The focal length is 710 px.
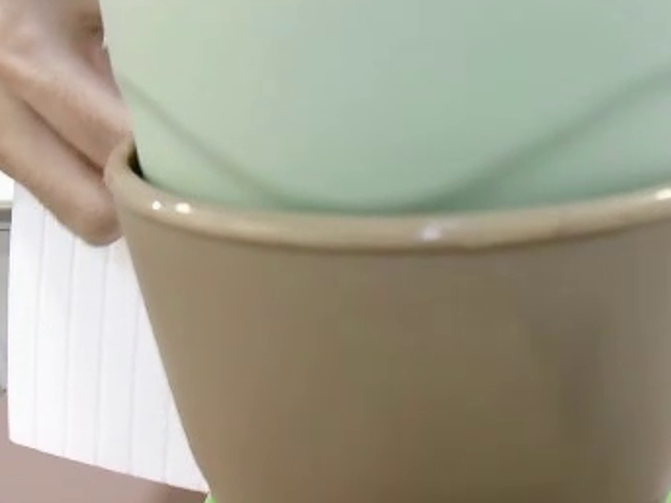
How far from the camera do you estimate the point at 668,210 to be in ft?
0.192

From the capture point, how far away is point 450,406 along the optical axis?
0.212 ft

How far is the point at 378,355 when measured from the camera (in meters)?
0.063

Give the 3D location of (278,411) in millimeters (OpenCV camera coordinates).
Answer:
(-6, 16, 70)

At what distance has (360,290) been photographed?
0.197 feet

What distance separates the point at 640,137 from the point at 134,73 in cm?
5.0

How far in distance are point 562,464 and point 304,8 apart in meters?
0.051

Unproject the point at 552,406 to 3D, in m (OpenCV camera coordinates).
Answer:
(0.021, 0.015, 0.065)

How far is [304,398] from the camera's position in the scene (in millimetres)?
67

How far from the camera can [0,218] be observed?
3.795 feet

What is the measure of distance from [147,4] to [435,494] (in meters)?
0.056

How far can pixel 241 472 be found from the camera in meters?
0.079

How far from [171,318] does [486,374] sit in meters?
0.033

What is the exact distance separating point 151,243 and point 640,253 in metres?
0.047

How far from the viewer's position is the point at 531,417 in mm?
66

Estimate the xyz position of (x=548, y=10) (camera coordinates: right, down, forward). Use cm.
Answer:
(1.8, -2.0, 5.5)

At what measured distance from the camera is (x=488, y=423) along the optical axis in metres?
0.065
